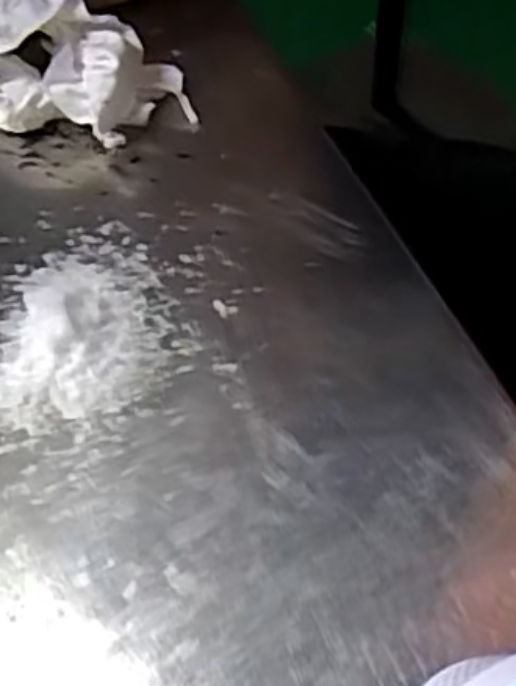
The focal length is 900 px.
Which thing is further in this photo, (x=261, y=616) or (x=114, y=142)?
(x=114, y=142)

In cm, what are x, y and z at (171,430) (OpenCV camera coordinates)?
(-2.6, 2.6, 27.8)

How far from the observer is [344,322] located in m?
0.300

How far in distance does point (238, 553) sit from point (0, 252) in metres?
0.144

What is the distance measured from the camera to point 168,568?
251 millimetres

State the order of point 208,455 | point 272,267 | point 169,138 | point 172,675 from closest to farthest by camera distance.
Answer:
point 172,675
point 208,455
point 272,267
point 169,138

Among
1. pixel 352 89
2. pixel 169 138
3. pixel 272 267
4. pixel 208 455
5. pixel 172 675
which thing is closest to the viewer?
pixel 172 675

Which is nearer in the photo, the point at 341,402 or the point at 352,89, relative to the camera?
the point at 341,402

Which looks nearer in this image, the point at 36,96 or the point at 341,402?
the point at 341,402

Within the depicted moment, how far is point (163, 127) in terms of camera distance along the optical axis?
36.0 centimetres

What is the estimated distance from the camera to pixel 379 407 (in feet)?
0.924

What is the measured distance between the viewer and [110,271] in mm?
315

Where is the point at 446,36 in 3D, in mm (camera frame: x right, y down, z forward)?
(292, -476, 1355)

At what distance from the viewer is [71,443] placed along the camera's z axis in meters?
0.276

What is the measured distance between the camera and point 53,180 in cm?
34.4

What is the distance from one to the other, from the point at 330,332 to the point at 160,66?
0.146 metres

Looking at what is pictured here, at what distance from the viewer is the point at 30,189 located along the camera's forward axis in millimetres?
341

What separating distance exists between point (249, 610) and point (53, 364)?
99 millimetres

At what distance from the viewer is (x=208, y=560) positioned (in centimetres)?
25.2

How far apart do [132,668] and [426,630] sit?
77 millimetres

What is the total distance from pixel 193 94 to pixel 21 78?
69 millimetres

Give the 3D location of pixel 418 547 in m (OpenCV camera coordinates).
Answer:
(0.045, 0.057, 0.254)

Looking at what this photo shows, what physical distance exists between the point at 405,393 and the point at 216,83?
0.164 metres
